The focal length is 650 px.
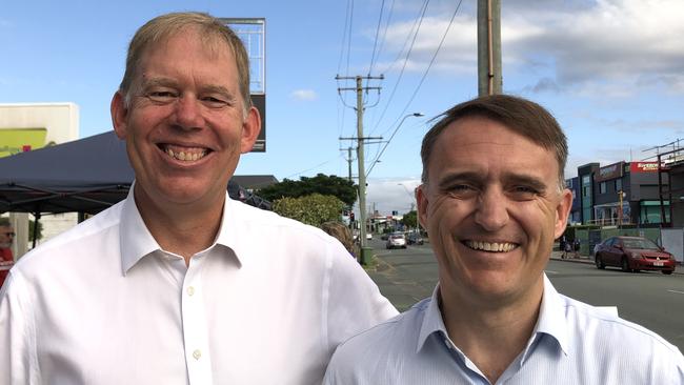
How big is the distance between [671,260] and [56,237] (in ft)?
85.8

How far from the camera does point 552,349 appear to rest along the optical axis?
68.3 inches

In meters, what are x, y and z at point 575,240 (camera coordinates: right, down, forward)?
(14.72, 3.02, 41.28)

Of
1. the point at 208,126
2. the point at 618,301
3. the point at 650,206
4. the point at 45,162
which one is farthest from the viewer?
the point at 650,206

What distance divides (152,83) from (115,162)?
5780 mm

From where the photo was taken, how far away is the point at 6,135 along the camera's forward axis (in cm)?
2612

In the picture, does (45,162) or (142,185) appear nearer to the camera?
(142,185)

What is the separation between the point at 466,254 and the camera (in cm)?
178

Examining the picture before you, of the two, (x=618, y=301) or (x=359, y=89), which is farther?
(x=359, y=89)

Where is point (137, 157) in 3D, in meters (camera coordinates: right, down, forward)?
(-0.65, -0.11, 2.07)

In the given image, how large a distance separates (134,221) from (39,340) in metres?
0.45

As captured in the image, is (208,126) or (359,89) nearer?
(208,126)

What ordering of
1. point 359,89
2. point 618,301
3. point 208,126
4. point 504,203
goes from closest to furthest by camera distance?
point 504,203, point 208,126, point 618,301, point 359,89

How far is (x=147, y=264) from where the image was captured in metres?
2.08

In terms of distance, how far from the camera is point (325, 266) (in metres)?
2.33

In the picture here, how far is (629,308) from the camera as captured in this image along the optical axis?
1330 centimetres

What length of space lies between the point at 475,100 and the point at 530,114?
0.16m

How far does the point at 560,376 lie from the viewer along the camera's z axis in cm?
169

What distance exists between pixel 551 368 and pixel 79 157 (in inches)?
273

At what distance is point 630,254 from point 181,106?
83.0 feet

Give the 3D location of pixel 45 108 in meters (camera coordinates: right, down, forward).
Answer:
(-11.97, -3.38, 26.42)

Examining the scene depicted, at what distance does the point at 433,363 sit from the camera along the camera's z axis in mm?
1817

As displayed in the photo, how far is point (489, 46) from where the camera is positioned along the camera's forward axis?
8.11 metres
